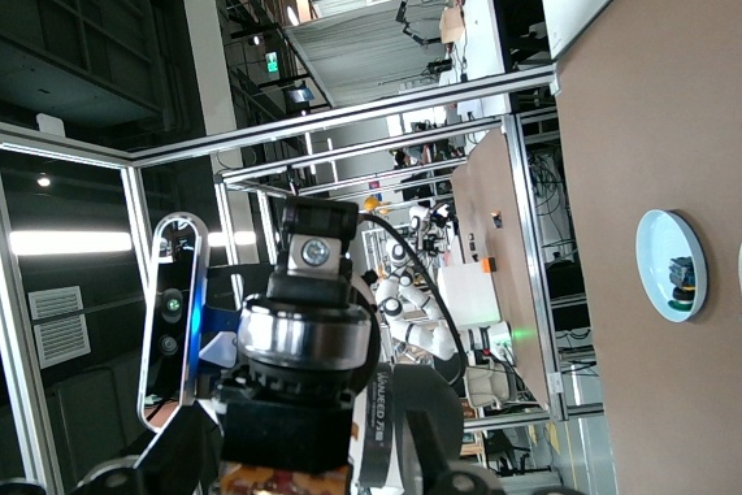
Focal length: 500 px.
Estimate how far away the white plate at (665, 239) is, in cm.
80.4
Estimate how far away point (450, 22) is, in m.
2.631
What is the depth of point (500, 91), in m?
1.298
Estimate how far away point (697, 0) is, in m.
0.662
